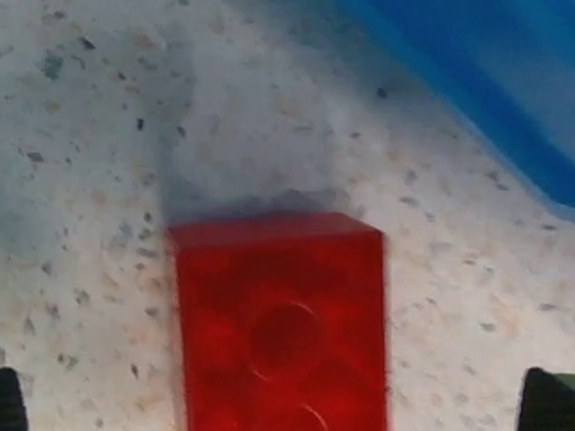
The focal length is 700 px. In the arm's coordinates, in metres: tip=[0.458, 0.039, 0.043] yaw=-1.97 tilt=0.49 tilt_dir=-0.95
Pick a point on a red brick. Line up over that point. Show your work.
Red brick: pixel (281, 412)
Going straight down, the gripper lands at: (252, 378)
Offset right in the picture ≈ 0.005 m
Offset up in the picture ≈ -0.006 m
Picture right, in the arm's axes = (cos(yaw), sin(yaw)) = (cos(-1.97), sin(-1.97)) = (-0.389, -0.921)
Picture up, in the arm's axes = (-sin(yaw), cos(yaw)) = (0.921, -0.389)
Move = offset right · picture right + offset up · picture up = 0.005 · (-0.389, -0.921) + (-0.006) · (0.921, -0.389) = (-0.007, -0.002) m
New position = tip + move = (0.458, 0.039) + (-0.007, -0.002) = (0.451, 0.037) m
Length of the move = √((-0.007)² + (-0.002)²) = 0.007 m
Lined up to begin with (within 0.02 m)? 0.007 < 0.02, so yes
